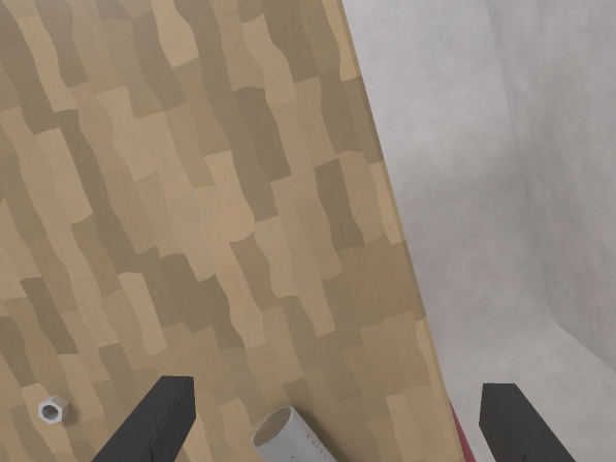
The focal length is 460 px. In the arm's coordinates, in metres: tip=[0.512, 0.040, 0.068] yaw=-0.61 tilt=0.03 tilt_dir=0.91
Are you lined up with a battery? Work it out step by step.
Battery: at (301, 457)
Going straight down, the gripper lands at: (337, 348)
Offset right in the picture ≈ -0.013 m
Offset up in the picture ≈ -0.036 m
Picture right, in the arm's axes = (cos(yaw), sin(yaw)) = (cos(-0.61), sin(-0.61)) = (0.820, -0.573)
Picture up, in the arm's axes = (-sin(yaw), cos(yaw)) = (0.573, 0.820)
Move = offset right × picture right + offset up × picture up = -0.013 × (0.820, -0.573) + (-0.036) × (0.573, 0.820) = (-0.031, -0.022) m
New position = tip + move = (0.512, 0.040) + (-0.031, -0.022) = (0.481, 0.018) m
Length of the move = √((-0.031)² + (-0.022)²) = 0.038 m
Lined up (within 0.02 m)? 0.038 ≥ 0.02, so no
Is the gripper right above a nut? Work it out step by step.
Nut: at (51, 414)
Going straight down, the gripper lands at: (337, 348)
Offset right in the picture ≈ -0.119 m
Offset up in the picture ≈ -0.032 m
Picture right, in the arm's axes = (cos(yaw), sin(yaw)) = (cos(-0.61), sin(-0.61)) = (0.820, -0.573)
Picture up, in the arm's axes = (-sin(yaw), cos(yaw)) = (0.573, 0.820)
Move = offset right × picture right + offset up × picture up = -0.119 × (0.820, -0.573) + (-0.032) × (0.573, 0.820) = (-0.116, 0.042) m
New position = tip + move = (0.512, 0.040) + (-0.116, 0.042) = (0.396, 0.082) m
Length of the move = √((-0.116)² + 0.042²) = 0.123 m
Lined up (within 0.02 m)? 0.123 ≥ 0.02, so no
